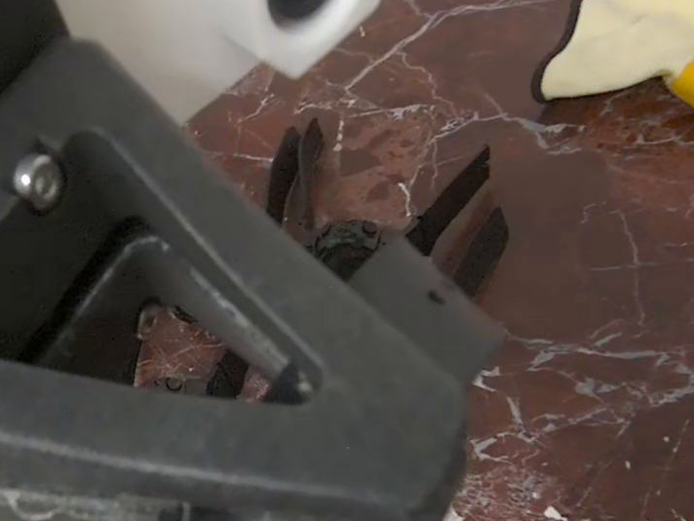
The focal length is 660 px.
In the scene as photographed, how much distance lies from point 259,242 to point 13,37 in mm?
48

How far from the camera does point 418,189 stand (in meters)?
0.440

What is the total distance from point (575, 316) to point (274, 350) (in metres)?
0.303

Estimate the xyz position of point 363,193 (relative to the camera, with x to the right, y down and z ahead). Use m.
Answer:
(0.005, -0.038, 0.449)

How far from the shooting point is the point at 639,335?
35.3cm

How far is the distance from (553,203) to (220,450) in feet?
1.191

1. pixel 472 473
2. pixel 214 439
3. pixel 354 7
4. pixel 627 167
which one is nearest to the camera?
pixel 214 439

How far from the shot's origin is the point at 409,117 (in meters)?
0.479

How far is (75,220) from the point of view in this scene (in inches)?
3.67

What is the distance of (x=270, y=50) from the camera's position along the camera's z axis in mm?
145

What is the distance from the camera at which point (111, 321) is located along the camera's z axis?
0.349ft

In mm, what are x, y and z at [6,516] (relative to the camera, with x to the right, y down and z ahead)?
(-49, 35, 84)

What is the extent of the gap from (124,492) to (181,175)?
41 millimetres

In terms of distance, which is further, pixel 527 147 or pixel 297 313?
pixel 527 147

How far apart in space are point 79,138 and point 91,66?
0.012m

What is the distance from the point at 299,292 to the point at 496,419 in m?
0.279

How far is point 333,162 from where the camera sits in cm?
47.3

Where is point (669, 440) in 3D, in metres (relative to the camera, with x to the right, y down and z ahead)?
(0.131, 0.074, 0.321)

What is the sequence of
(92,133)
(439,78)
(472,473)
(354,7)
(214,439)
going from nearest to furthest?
(214,439) < (92,133) < (354,7) < (472,473) < (439,78)

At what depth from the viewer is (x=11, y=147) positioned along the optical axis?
0.087 metres

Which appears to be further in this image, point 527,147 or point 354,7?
point 527,147

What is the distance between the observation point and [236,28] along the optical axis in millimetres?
142

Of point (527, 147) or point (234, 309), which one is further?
point (527, 147)
